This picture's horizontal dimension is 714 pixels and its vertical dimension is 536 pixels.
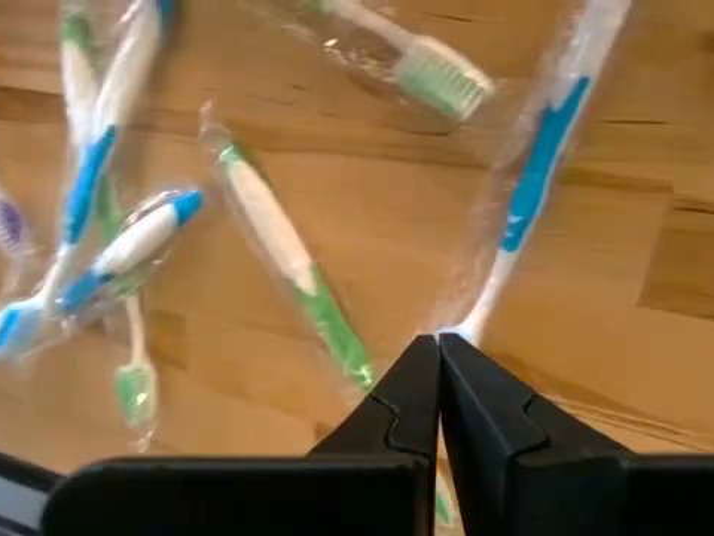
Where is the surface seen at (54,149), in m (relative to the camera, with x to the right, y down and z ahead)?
(-0.138, -0.054, 0.231)

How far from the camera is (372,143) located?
17.8 cm

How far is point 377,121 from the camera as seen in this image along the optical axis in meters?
0.17

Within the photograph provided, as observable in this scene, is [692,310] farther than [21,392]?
No

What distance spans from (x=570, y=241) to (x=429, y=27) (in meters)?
0.09

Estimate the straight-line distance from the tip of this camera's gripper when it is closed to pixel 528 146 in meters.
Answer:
0.09

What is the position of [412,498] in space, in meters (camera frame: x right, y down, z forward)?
(0.004, 0.017, 0.035)

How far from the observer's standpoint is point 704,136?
140 millimetres

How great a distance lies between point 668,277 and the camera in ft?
0.51

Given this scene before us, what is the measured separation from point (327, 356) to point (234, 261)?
0.192ft

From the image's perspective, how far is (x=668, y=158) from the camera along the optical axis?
0.15 m

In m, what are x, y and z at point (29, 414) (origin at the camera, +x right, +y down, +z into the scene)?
(-0.195, 0.088, 0.304)

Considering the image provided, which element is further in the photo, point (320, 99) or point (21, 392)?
point (21, 392)

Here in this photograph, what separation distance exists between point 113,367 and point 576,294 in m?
0.23

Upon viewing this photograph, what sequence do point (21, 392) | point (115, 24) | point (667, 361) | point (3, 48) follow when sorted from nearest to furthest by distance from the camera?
point (667, 361) < point (115, 24) < point (3, 48) < point (21, 392)

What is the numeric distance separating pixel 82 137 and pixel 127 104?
1.00 inches

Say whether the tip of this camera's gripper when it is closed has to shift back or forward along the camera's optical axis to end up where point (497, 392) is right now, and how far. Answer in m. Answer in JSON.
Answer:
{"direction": "back", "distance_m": 0.035}

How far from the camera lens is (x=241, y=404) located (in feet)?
0.80

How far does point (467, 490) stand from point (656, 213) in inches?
4.84

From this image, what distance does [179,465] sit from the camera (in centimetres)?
3.6

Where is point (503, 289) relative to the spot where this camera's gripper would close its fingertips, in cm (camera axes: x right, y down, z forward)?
(3.5, -1.0, 6.9)

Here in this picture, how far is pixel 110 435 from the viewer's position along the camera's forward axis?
0.936ft

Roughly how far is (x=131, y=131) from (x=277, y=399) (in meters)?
0.14

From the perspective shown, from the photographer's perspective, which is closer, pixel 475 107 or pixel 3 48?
pixel 475 107

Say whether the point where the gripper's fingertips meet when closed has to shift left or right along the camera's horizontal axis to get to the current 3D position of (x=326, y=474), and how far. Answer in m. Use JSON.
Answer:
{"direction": "left", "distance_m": 0.022}

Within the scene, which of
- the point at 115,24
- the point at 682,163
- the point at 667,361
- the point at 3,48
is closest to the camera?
the point at 682,163

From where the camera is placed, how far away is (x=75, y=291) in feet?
0.78
